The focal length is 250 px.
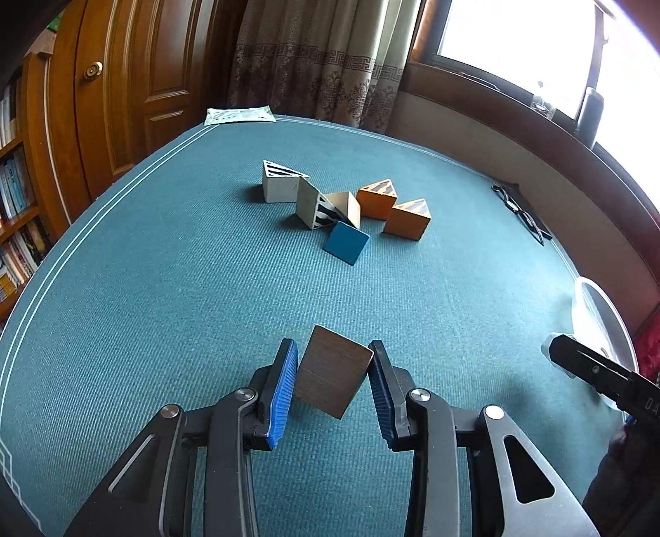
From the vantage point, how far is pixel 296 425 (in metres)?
0.115

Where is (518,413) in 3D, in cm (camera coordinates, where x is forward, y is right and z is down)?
(13.3, 14.4, 10.2)

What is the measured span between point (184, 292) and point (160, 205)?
0.123 metres

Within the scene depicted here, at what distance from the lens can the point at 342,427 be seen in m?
0.119

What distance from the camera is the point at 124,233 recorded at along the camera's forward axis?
17.3 cm

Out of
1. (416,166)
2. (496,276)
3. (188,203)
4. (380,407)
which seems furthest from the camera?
(416,166)

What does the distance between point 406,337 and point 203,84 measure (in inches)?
43.38

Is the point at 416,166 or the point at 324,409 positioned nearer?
the point at 324,409

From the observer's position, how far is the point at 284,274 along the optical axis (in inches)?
7.10

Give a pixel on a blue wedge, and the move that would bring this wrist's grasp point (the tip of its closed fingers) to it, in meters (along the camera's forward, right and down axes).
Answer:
(346,247), offset (0.070, 0.013, -0.060)

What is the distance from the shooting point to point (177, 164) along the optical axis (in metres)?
0.267

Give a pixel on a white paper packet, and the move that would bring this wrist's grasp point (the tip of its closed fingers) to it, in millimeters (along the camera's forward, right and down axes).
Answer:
(239,115), offset (283, -183, -367)

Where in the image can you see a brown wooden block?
[332, 369]

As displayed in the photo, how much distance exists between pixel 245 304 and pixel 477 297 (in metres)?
0.198

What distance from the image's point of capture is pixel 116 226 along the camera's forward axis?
17.6cm

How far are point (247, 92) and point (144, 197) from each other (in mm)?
743

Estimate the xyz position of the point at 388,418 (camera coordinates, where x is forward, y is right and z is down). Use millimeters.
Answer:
(73, 19, 45)

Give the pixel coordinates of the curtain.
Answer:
[313, 62]

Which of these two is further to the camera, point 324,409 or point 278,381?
point 324,409

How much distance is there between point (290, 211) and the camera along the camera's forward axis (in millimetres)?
233

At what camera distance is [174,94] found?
626 mm
